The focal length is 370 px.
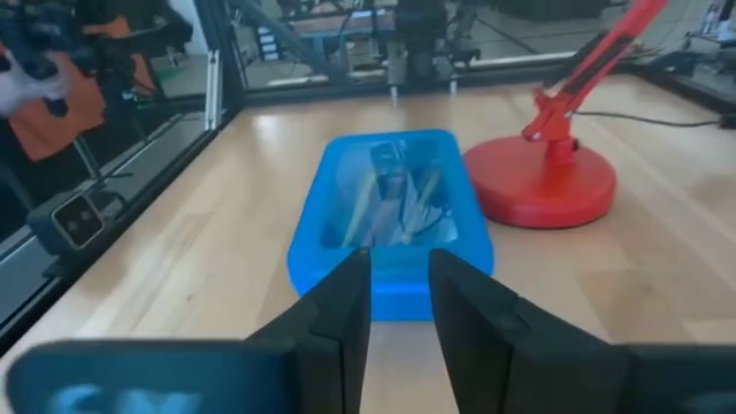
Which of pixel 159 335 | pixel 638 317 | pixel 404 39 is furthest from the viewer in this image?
pixel 404 39

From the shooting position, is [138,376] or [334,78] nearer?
[138,376]

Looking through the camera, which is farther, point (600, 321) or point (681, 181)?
point (681, 181)

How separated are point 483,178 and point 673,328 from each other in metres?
0.18

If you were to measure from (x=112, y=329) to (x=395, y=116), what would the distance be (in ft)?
1.51

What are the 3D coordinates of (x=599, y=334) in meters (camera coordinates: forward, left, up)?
(0.230, -0.145, -0.078)

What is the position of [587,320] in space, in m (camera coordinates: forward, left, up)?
(0.239, -0.142, -0.072)

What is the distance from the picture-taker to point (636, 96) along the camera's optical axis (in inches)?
21.89

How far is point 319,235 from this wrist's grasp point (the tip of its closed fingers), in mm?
165

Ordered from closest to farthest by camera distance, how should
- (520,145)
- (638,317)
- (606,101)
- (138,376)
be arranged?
1. (138,376)
2. (638,317)
3. (520,145)
4. (606,101)

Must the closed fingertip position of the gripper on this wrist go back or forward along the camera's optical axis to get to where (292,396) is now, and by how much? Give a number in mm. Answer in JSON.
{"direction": "back", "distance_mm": 72}

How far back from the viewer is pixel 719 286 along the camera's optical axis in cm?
24.9

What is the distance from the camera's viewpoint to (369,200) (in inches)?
13.96

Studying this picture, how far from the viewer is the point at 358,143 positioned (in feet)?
1.28

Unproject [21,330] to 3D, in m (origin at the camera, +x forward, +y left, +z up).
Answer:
(0.292, 0.273, -0.097)

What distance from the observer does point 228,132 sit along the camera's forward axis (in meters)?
0.62

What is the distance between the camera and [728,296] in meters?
0.24

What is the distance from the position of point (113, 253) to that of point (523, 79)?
67.3 cm

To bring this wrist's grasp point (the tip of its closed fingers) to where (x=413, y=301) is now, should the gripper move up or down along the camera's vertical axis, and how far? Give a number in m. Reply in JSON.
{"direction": "down", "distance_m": 0.041}

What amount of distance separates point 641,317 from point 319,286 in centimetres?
24.9

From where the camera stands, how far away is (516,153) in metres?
0.39

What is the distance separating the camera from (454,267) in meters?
0.09

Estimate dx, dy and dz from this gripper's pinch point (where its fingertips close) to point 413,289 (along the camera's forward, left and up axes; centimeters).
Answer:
(12.1, -1.8, -3.1)

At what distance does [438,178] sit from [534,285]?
12.0 centimetres

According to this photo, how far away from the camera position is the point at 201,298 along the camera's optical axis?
0.30 metres

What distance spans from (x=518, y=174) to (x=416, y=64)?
0.39m

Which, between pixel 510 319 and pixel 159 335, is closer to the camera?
pixel 510 319
